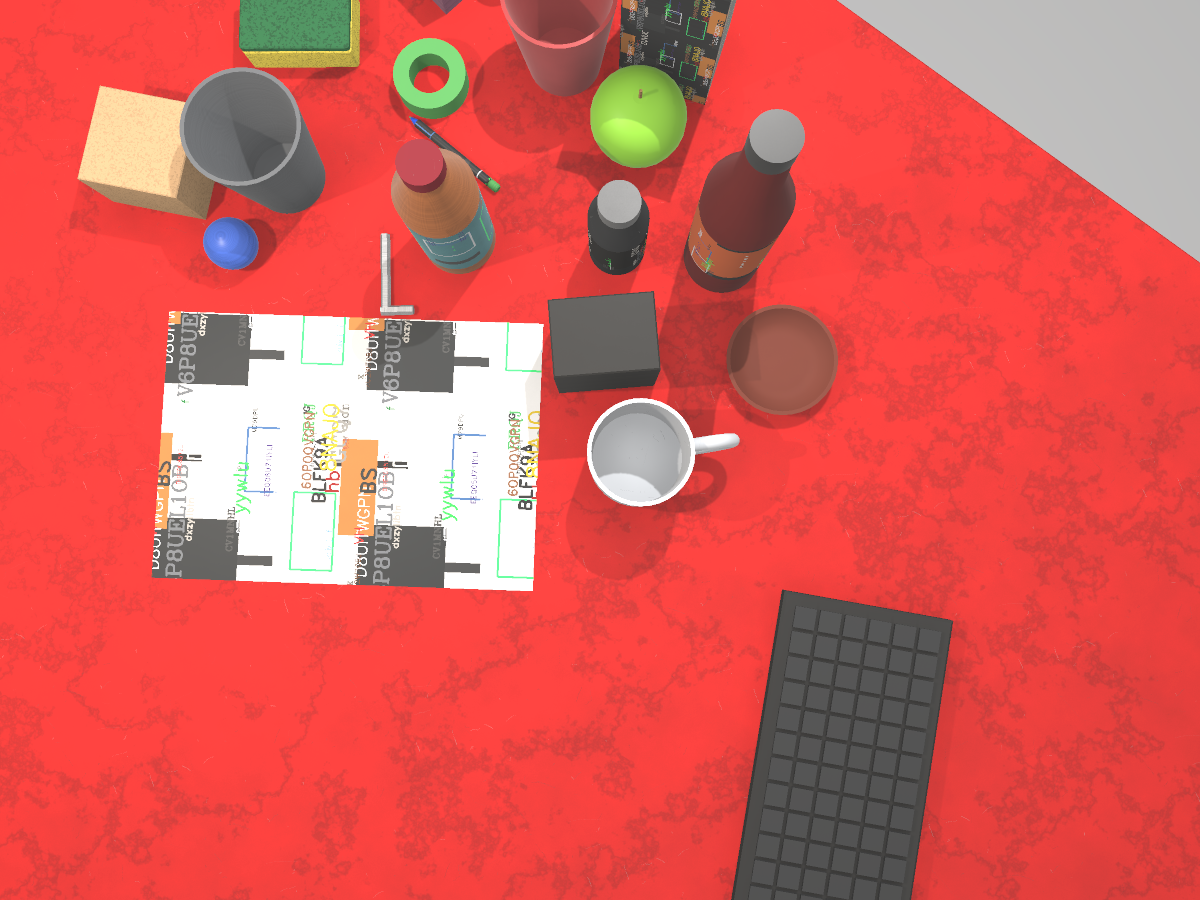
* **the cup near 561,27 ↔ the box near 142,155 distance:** 0.337 m
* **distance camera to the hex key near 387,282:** 0.712 m
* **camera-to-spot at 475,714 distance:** 0.696 m
